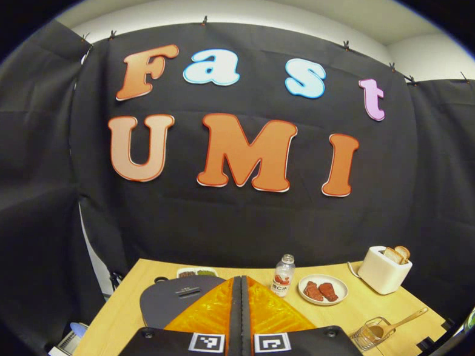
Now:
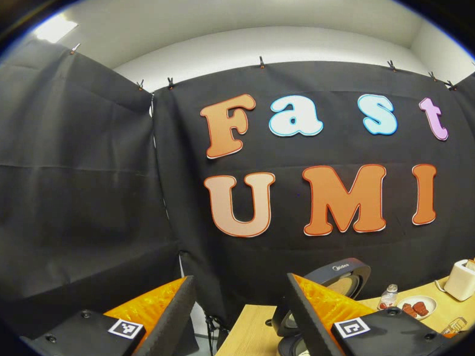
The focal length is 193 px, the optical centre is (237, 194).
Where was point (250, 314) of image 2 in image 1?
[141, 269]
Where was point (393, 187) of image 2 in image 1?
[303, 149]
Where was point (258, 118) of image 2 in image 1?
[175, 66]
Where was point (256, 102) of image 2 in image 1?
[179, 51]
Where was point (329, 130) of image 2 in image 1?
[245, 84]
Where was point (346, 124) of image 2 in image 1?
[265, 80]
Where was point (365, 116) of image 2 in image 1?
[289, 77]
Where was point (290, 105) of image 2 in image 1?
[212, 57]
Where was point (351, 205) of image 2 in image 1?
[251, 159]
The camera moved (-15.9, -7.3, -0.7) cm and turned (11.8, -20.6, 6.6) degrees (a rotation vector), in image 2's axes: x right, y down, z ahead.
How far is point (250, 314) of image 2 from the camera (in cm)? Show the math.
Same point in image 1: (141, 269)
Lens distortion: too large to triangulate
Depth ≈ 70.9 cm
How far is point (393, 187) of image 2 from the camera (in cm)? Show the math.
Same point in image 1: (303, 149)
Lens distortion: too large to triangulate
Depth ≈ 61.3 cm
